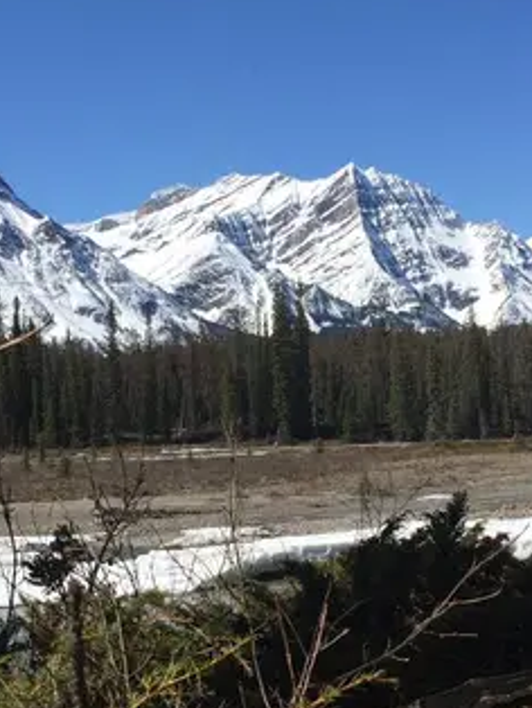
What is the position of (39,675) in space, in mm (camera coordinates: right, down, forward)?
(-1033, 1463, 4358)

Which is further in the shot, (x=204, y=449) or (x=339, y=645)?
(x=204, y=449)

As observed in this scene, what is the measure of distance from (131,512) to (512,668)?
282cm

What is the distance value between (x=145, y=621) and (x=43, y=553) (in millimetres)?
1481

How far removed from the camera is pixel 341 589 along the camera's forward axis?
247 inches

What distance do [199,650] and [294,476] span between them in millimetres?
34565

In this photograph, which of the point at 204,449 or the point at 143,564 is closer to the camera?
the point at 143,564

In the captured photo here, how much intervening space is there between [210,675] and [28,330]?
140 inches

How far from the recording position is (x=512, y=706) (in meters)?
4.90

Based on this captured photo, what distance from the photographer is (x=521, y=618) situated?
6.25 metres

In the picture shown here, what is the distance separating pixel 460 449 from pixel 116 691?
2172 inches

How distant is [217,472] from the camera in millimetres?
42262

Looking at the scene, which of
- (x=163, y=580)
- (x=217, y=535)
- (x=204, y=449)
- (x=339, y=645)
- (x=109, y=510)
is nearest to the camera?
(x=109, y=510)

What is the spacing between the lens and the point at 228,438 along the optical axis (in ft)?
19.8

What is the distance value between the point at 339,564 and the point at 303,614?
2.11 feet

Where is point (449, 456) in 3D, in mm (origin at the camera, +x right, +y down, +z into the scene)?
(9877, 5540, 51940)

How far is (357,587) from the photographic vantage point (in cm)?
625

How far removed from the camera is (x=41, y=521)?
22.8 meters

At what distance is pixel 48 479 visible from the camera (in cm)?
3540

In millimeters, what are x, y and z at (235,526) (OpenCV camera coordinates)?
(-178, 1012, 5652)

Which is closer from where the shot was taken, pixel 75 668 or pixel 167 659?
pixel 75 668

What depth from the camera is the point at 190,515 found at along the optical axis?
25386 millimetres

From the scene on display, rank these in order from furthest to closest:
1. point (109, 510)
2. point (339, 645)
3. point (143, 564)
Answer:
point (143, 564)
point (339, 645)
point (109, 510)
